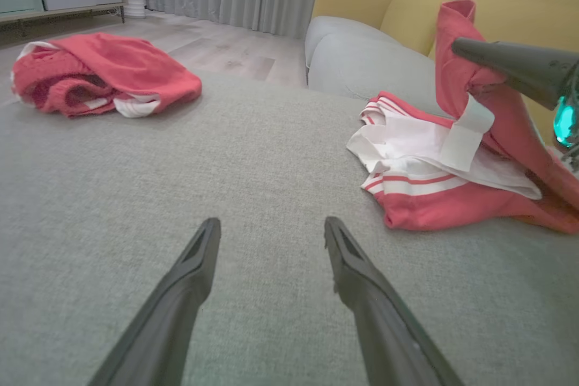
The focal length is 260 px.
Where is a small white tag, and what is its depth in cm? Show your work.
Pixel: (466, 136)
Edges: (451, 126), (480, 141)
Size in pixels = √((480 - 451)² + (141 - 126)²) = 33 px
True size ≈ 2.3 cm
Distance = focal length × true size / size in pixels = 260 × 2.3 / 33 = 18.1 cm
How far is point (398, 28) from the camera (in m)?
1.849
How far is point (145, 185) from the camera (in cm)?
18.8
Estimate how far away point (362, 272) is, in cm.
7.7
